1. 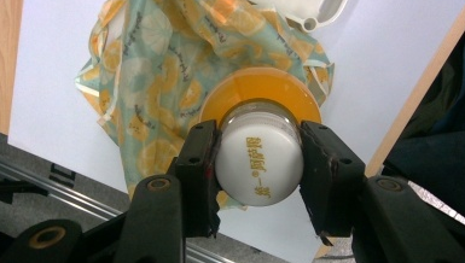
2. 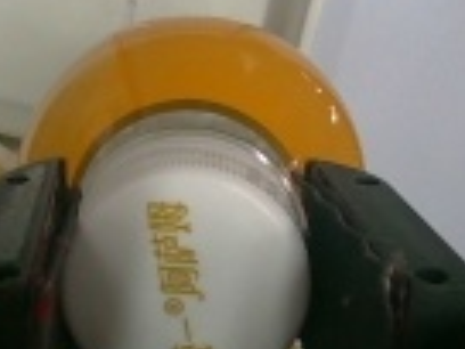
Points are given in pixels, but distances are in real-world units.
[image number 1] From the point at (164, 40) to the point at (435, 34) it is 29.7 cm.
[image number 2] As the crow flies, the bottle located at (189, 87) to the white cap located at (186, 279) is 4.3 cm.
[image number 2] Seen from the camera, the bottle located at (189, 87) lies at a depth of 12.5 cm.
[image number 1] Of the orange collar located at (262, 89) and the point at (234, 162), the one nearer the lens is the point at (234, 162).
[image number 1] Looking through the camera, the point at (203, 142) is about 9.1 cm away.
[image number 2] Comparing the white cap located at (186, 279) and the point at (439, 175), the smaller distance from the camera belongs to the white cap located at (186, 279).
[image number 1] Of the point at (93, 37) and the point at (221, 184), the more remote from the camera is the point at (93, 37).
